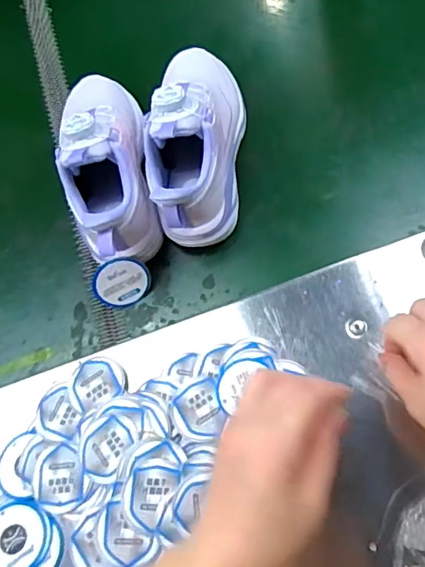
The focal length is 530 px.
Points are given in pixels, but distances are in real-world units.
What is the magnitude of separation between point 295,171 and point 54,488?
33.5cm

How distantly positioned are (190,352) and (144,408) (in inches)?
2.16

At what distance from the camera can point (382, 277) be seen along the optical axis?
43.0 cm

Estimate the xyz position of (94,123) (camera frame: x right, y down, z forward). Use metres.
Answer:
(-0.099, -0.135, 0.441)

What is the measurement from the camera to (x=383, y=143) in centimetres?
48.6

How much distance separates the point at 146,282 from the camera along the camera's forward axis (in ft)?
1.607

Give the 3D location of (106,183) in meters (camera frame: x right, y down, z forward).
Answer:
(-0.097, -0.093, 0.489)

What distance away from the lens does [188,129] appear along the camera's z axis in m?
0.426

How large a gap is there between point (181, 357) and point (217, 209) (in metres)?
0.129

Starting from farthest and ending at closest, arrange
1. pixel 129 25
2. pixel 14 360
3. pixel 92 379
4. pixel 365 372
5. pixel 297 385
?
pixel 129 25, pixel 14 360, pixel 92 379, pixel 365 372, pixel 297 385

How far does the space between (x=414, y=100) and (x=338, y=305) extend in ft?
0.756

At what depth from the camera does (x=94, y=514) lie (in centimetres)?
40.8

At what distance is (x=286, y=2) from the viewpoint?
56.1 cm

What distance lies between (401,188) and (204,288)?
0.206 metres

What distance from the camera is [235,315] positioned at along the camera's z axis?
17.51 inches

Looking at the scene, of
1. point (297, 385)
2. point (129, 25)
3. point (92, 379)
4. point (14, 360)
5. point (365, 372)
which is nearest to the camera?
point (297, 385)

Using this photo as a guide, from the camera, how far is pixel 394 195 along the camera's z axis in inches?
18.64

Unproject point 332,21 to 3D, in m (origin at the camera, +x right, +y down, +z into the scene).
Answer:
(0.130, -0.285, 0.540)

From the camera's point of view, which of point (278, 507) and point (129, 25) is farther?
point (129, 25)

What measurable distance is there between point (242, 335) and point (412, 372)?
0.479ft

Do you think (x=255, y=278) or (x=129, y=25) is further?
(x=129, y=25)

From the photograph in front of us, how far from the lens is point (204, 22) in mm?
577

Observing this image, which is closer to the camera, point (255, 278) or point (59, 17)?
point (255, 278)
